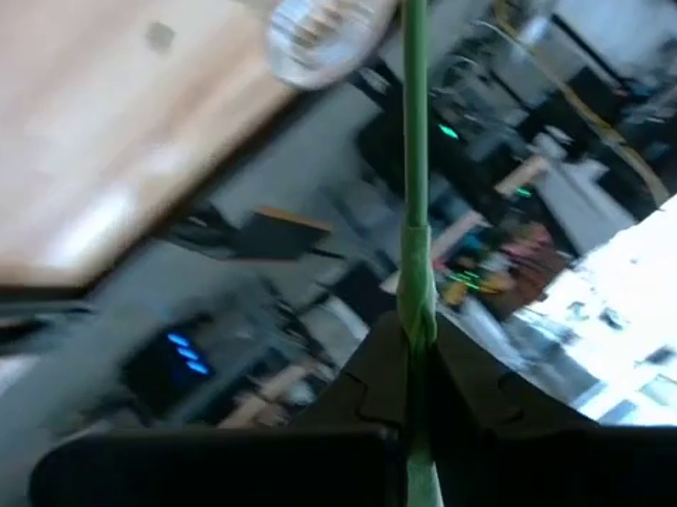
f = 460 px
(1) How far away does the surface at (515, 142) sit from the point where this was shot?
A) 4.8 ft
B) 10.0 ft
Solution: B
(2) Tell me if the surface at (203, 21) is beyond 1.6 ft from the camera.
A) Yes
B) No
Solution: B
(3) Range to the surface at (336, 179)?
A) 10.2 ft
B) 6.0 ft
C) 17.3 ft
Solution: A
